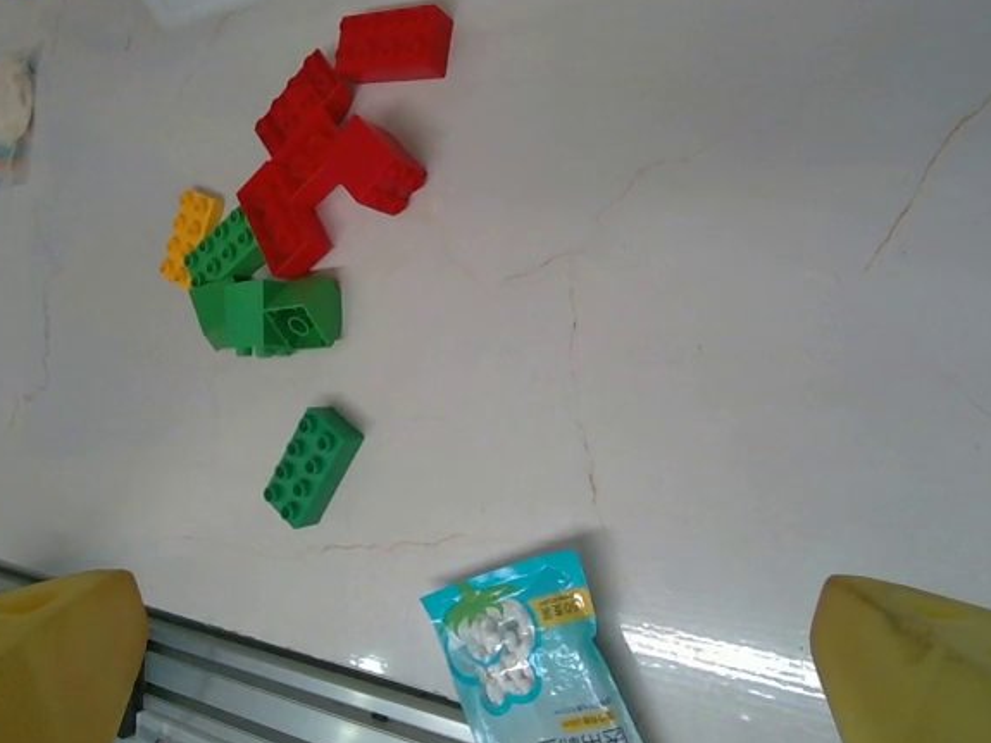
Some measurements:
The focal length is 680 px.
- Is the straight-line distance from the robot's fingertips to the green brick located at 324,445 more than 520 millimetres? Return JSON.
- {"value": false}
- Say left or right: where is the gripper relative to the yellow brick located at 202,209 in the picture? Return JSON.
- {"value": "right"}
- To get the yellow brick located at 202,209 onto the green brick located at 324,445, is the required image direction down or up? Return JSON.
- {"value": "down"}
